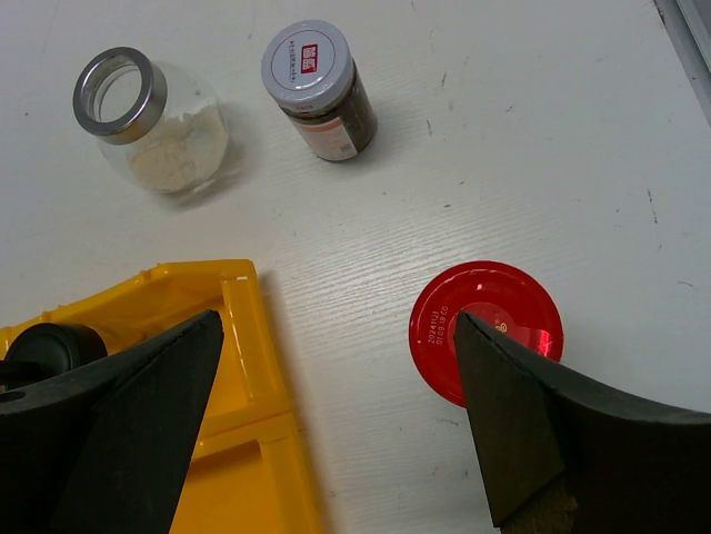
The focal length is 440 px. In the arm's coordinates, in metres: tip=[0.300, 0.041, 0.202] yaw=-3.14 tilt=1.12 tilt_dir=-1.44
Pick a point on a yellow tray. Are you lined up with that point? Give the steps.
Yellow tray: pixel (248, 483)
Where the gripper would land if lowered straight down: (410, 348)
Error right in the image ≈ -0.127 m
Error up in the image ≈ -0.103 m
Image right, in the arm's axes = (cos(yaw), sin(yaw)) = (cos(-3.14), sin(-3.14)) = (-1.000, -0.002)
Image up, in the arm's axes = (-sin(yaw), cos(yaw)) = (0.002, -1.000)
Move = error right × image right + error up × image up = -0.127 × (-1.000, -0.002) + (-0.103) × (0.002, -1.000) = (0.127, 0.103) m
New position = tip + move = (0.300, 0.041) + (0.127, 0.103) = (0.427, 0.144) m
Length of the move = √(0.127² + 0.103²) = 0.164 m
Lined up (within 0.02 m)? 0.164 ≥ 0.02, so no
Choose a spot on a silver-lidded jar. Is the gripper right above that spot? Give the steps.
Silver-lidded jar: pixel (153, 116)
Where the gripper would land if lowered straight down: (410, 348)
Error right in the image ≈ -0.166 m
Error up in the image ≈ 0.158 m
Image right, in the arm's axes = (cos(yaw), sin(yaw)) = (cos(-3.14), sin(-3.14)) = (-1.000, -0.002)
Image up, in the arm's axes = (-sin(yaw), cos(yaw)) = (0.002, -1.000)
Move = error right × image right + error up × image up = -0.166 × (-1.000, -0.002) + 0.158 × (0.002, -1.000) = (0.166, -0.158) m
New position = tip + move = (0.300, 0.041) + (0.166, -0.158) = (0.466, -0.117) m
Length of the move = √(0.166² + (-0.158)²) = 0.229 m
Lined up (within 0.02 m)? 0.229 ≥ 0.02, so no
